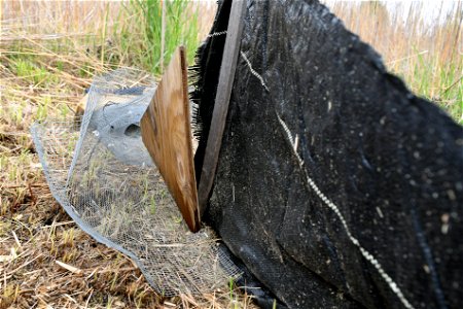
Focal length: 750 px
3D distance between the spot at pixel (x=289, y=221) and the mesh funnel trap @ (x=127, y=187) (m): 0.52
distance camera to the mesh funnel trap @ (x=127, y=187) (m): 1.65
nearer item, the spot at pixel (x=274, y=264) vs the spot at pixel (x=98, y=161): spot at pixel (x=274, y=264)
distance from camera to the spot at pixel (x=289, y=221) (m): 1.25
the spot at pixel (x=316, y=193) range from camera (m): 1.17
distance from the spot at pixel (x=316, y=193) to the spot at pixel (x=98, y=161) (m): 0.68
